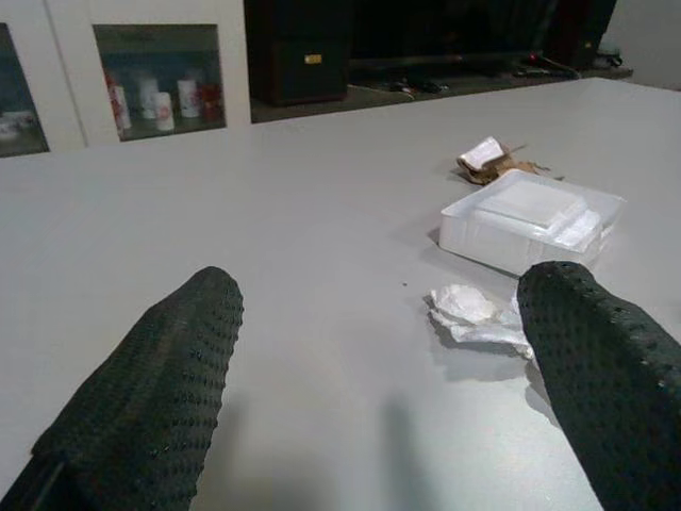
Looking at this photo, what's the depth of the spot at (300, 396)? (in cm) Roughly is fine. 22 centimeters
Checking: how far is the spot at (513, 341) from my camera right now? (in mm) 244 millimeters
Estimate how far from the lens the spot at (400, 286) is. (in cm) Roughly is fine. 30 centimeters
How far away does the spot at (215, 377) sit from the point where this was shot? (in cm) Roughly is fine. 8 centimeters
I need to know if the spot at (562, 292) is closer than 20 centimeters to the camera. yes
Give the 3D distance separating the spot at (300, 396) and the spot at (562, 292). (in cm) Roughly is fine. 16 centimeters
